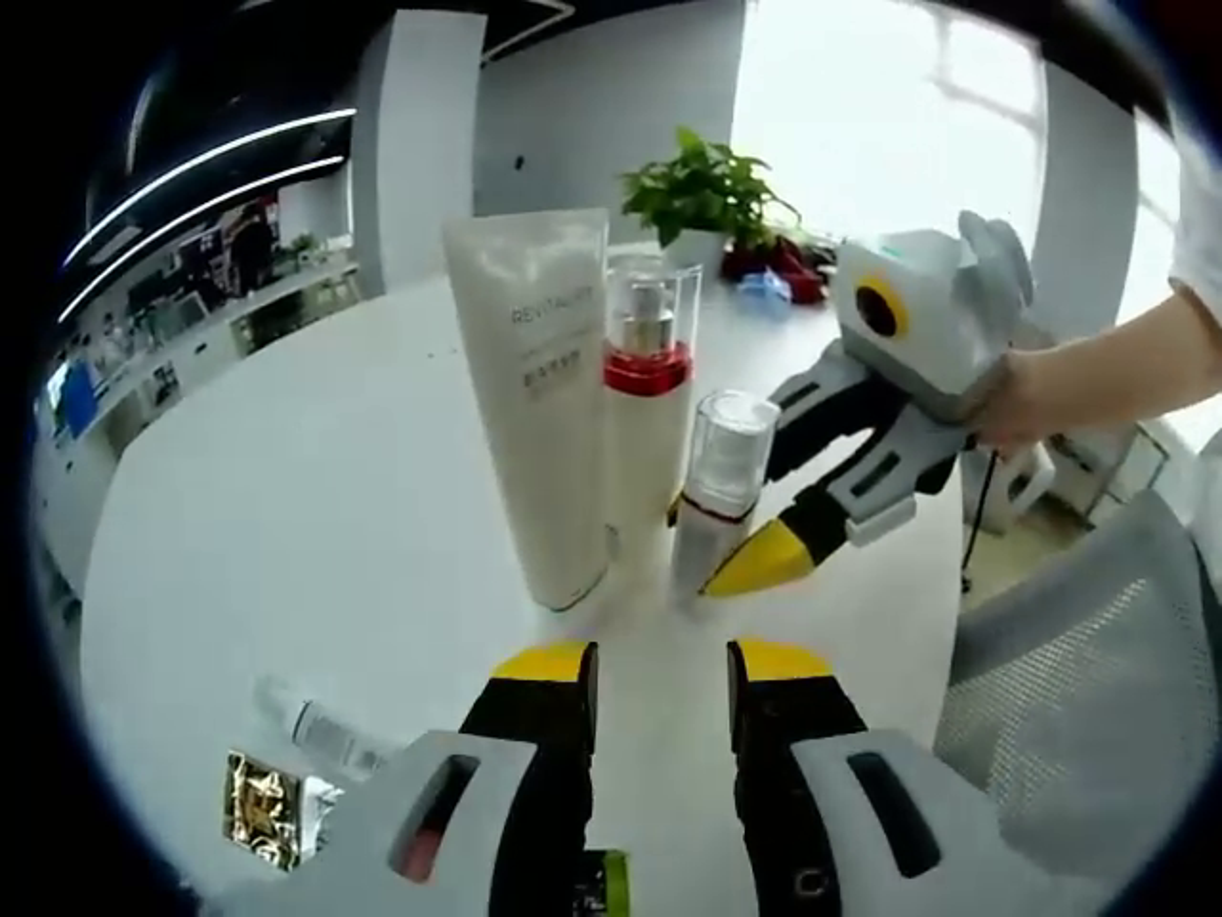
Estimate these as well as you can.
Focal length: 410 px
- Is the small tube located at x=736, y=421 narrower than 1 cm or not?
= No
- Horizontally in the photo, is the path from the plant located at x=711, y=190 to the white tube located at x=527, y=276 to the right or to the left?
= left
- Given the small tube located at x=736, y=421, is the white tube located at x=527, y=276 left or right of it in the image?
= left
